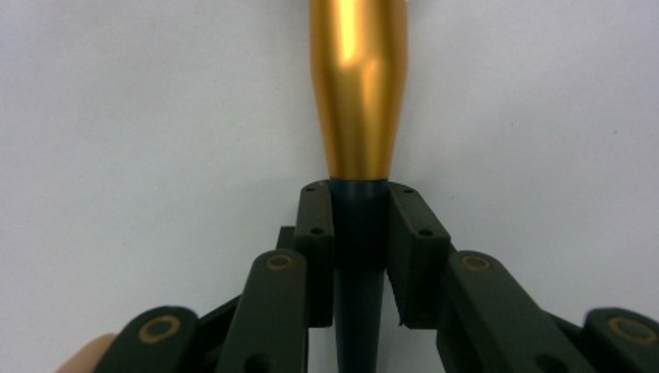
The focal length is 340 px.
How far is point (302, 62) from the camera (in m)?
0.13
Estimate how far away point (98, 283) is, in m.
0.15
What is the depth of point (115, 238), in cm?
14.4
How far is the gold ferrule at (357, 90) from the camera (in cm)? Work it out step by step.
True size ≈ 2.1 cm
Edges: (314, 90), (403, 90)
Apparent size = 403 - 314 = 89 px
Depth = focal length · true size / apparent size = 340 · 2.1 / 89 = 8.0 cm
